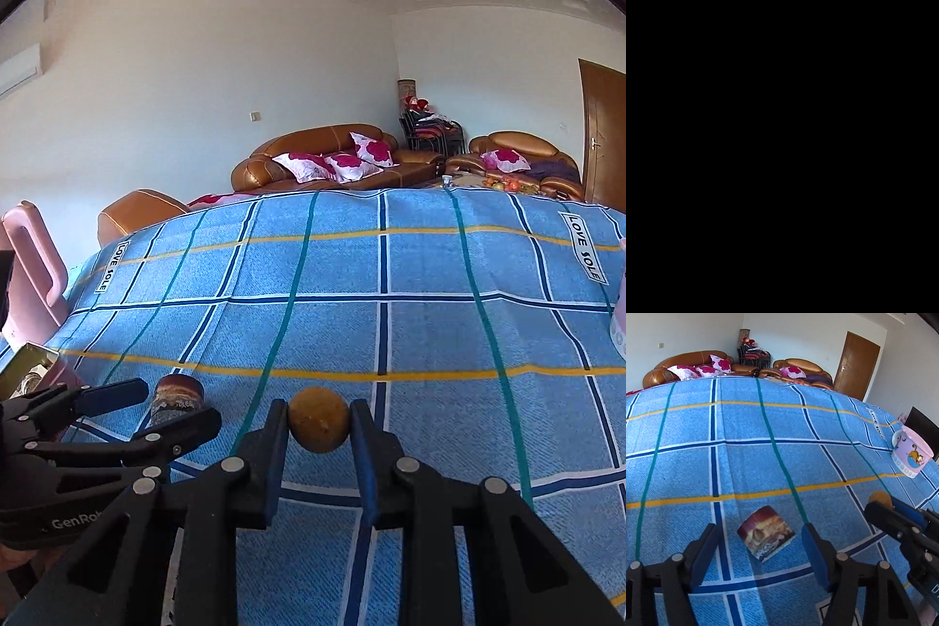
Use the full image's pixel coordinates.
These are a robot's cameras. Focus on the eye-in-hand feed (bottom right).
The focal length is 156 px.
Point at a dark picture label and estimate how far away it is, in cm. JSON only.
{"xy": [766, 533], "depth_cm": 9.6}
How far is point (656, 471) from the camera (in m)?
0.150
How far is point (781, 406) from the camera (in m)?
0.237
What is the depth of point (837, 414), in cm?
26.1
